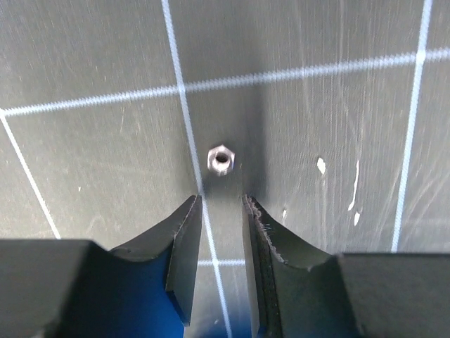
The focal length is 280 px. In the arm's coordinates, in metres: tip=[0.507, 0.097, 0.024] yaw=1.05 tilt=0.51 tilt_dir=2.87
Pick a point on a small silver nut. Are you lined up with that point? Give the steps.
Small silver nut: at (221, 158)
Spot straight below the gripper: (222, 197)
Error right in the picture ≈ -0.001 m
Error up in the picture ≈ 0.024 m
Picture right, in the arm's axes = (cos(yaw), sin(yaw)) = (cos(1.05), sin(1.05)) = (0.498, 0.867)
Picture up, in the arm's axes = (-sin(yaw), cos(yaw)) = (-0.867, 0.498)
Move = error right × picture right + error up × picture up = -0.001 × (0.498, 0.867) + 0.024 × (-0.867, 0.498) = (-0.021, 0.011) m
Goal = tip + move = (0.507, 0.097) + (-0.021, 0.011) = (0.486, 0.108) m
Length of the move = √((-0.021)² + 0.011²) = 0.024 m
Lined up (within 0.02 m)? 0.024 ≥ 0.02, so no
